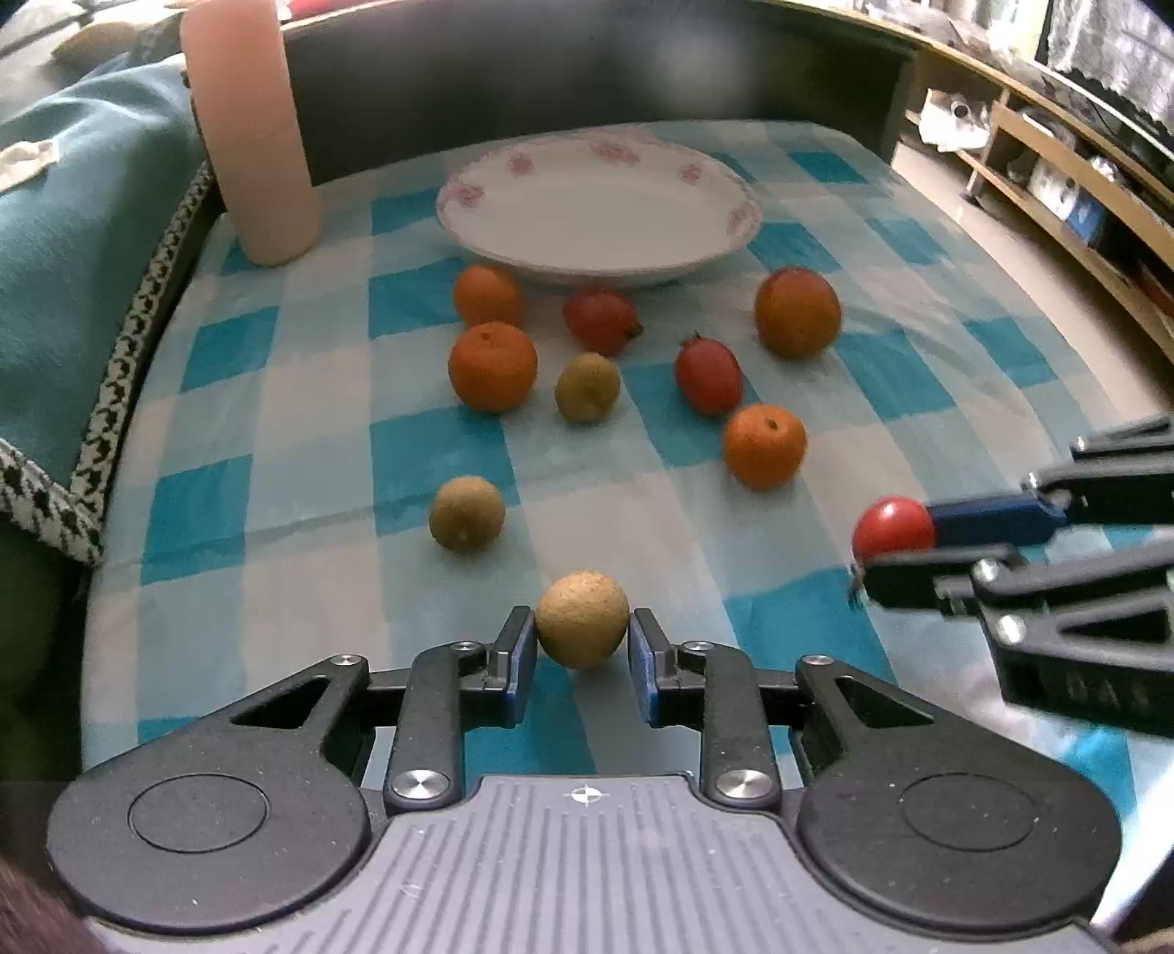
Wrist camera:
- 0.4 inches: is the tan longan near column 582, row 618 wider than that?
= yes
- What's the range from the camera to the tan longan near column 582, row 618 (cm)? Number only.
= 13.7
